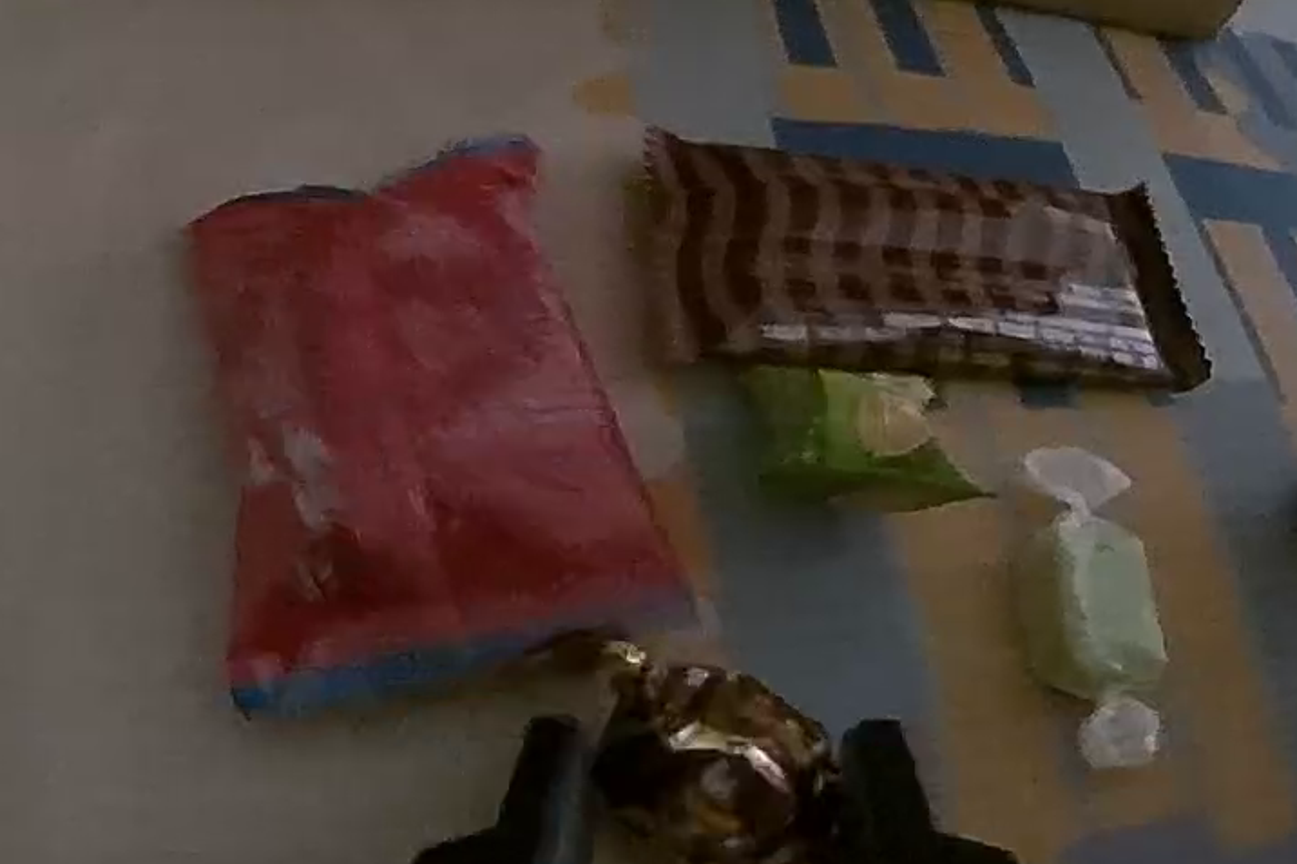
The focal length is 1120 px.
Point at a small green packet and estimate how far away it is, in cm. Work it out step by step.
Pixel: (846, 446)
Edge pixels: (854, 501), (865, 373)
Size in the image = √((865 − 854)² + (501 − 373)²) = 128 px
True size ≈ 1.7 cm
Distance = focal length × true size ÷ size in the image = 1120 × 1.7 ÷ 128 = 14.9 cm
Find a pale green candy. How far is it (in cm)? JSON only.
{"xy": [1085, 627], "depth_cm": 14.5}
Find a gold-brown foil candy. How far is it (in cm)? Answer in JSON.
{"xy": [720, 799], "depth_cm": 11.9}
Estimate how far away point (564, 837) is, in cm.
10.0
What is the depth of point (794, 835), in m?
0.120
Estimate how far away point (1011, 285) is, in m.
0.177
